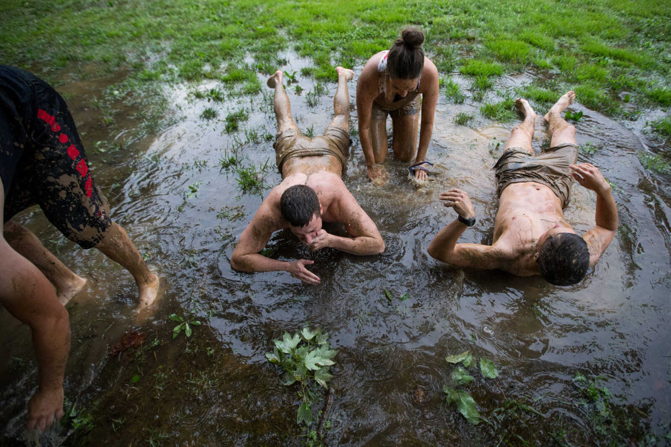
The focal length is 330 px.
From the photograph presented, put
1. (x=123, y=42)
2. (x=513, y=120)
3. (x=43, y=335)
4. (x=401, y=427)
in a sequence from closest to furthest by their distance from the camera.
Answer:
(x=43, y=335), (x=401, y=427), (x=513, y=120), (x=123, y=42)

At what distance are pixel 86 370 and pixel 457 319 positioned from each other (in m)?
3.17

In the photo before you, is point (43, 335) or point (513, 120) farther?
point (513, 120)

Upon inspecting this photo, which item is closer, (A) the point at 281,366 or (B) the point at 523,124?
(A) the point at 281,366

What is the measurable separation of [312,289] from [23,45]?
10717 mm

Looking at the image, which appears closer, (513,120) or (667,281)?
(667,281)

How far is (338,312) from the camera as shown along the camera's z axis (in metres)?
3.09

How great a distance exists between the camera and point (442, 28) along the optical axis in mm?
7793

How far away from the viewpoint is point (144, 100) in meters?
6.36

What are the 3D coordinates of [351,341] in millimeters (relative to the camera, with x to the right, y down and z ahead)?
(135, 1016, 2875)

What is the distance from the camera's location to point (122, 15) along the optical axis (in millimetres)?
10414

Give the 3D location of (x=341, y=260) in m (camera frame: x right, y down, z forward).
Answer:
(0.06, 0.39, 3.54)

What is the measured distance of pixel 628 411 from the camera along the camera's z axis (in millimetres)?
2385

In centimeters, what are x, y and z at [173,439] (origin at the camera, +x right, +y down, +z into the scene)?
(-115, 153, 236)

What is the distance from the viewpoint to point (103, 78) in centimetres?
709

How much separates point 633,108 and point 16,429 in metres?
8.27

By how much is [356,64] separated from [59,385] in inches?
268

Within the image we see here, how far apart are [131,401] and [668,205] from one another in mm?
5754

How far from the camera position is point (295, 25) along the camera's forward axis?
28.8ft

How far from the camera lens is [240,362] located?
2795 millimetres

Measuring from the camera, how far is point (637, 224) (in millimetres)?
3662

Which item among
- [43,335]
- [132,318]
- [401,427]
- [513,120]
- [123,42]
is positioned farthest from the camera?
[123,42]

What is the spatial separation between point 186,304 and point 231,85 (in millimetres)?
4963
